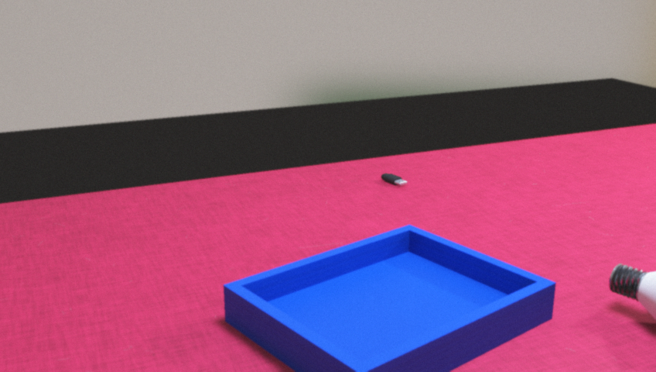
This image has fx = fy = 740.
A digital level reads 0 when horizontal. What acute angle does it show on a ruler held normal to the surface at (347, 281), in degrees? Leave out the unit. 90
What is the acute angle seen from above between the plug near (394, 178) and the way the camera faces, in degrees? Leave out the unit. 37
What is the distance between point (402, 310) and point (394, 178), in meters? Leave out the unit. 0.231
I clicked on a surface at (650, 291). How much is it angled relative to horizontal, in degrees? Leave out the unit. 72
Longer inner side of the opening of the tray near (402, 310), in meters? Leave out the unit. 0.124
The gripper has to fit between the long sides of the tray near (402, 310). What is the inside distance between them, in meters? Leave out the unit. 0.095
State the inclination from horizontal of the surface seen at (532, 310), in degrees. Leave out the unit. 90
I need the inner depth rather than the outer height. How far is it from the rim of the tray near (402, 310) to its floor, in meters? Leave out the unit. 0.015
